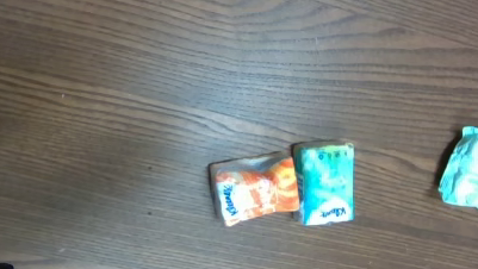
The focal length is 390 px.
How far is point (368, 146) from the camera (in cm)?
38.7
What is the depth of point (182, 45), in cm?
34.7
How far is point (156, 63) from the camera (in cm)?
34.6
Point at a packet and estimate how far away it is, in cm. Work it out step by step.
Pixel: (254, 183)
Endpoints: (214, 196), (296, 180)
Apparent span = sqrt((296 - 214)**2 + (196 - 180)**2) = 84 px
Actual span ~ 7.4 cm
Depth = focal length * actual span / apparent span = 390 * 7.4 / 84 = 34.4 cm
